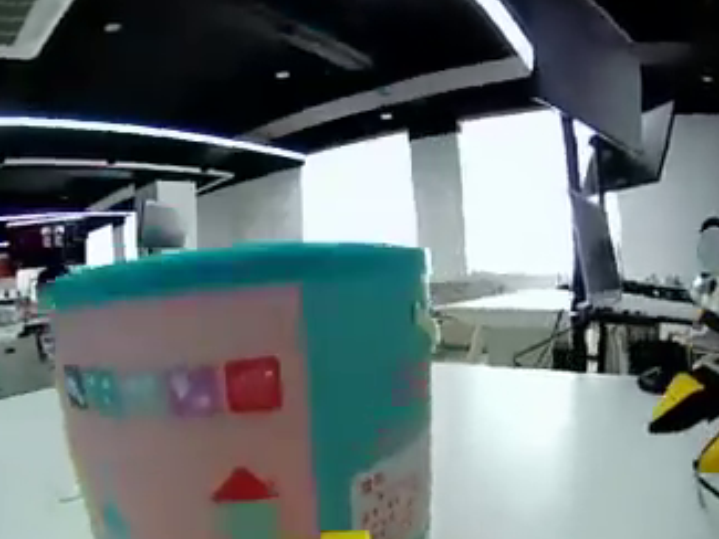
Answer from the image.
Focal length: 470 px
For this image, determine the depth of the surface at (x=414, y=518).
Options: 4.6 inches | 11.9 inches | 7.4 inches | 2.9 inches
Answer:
7.4 inches
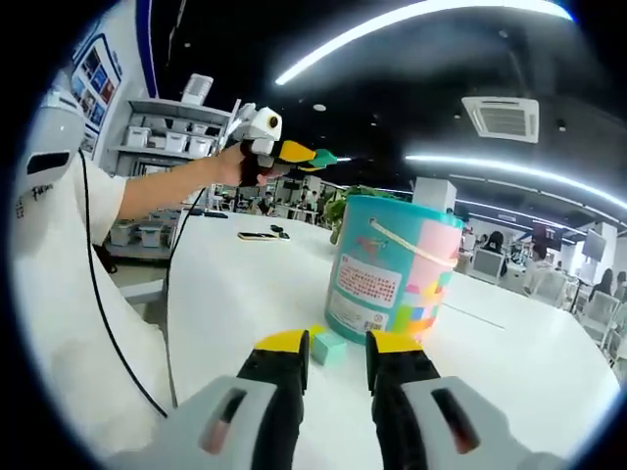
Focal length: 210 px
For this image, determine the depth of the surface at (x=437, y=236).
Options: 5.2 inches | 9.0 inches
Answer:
9.0 inches
